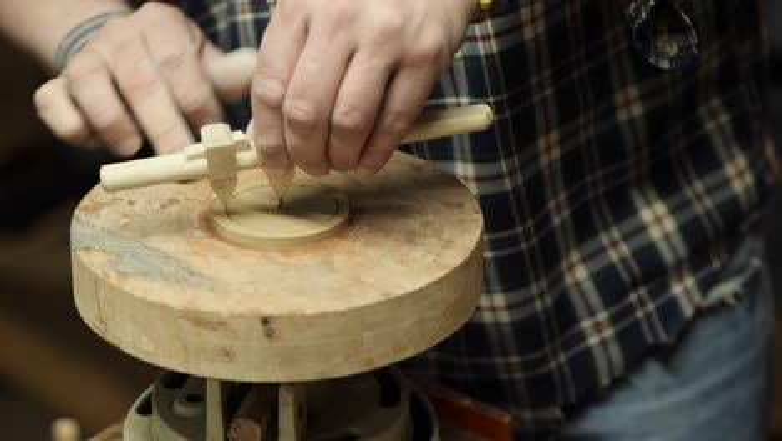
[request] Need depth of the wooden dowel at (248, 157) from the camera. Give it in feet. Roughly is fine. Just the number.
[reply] 4
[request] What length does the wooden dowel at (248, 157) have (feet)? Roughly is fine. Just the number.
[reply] 1
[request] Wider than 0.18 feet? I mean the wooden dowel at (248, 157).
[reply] No.
